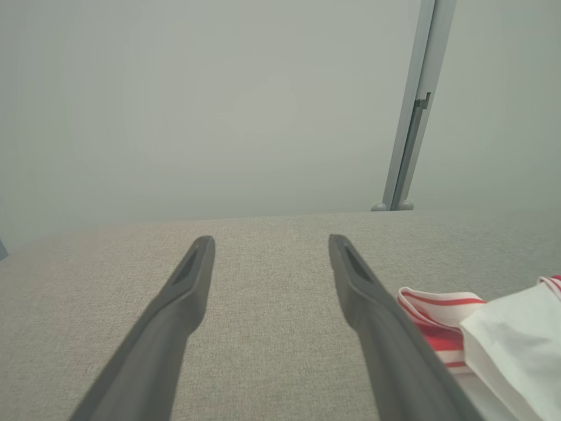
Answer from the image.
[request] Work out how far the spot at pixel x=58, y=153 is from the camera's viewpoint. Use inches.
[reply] Maybe 22.6 in.
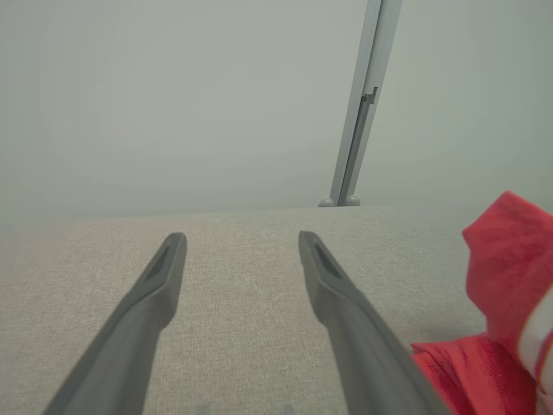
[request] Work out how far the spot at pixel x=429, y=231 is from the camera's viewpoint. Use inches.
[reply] Maybe 14.4 in.
